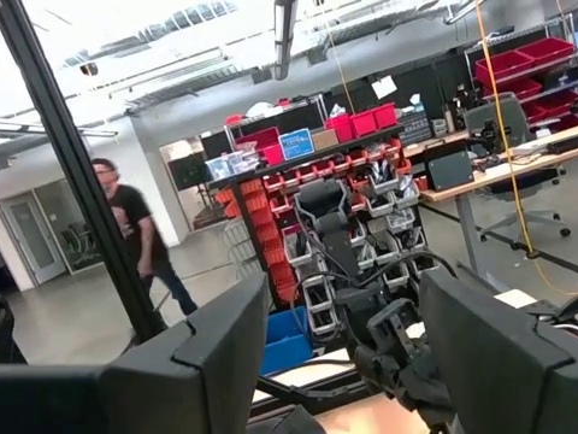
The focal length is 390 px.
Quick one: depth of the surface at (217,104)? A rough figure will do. 18 feet
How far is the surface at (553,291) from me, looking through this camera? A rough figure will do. 7 feet
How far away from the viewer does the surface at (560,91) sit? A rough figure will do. 15 feet
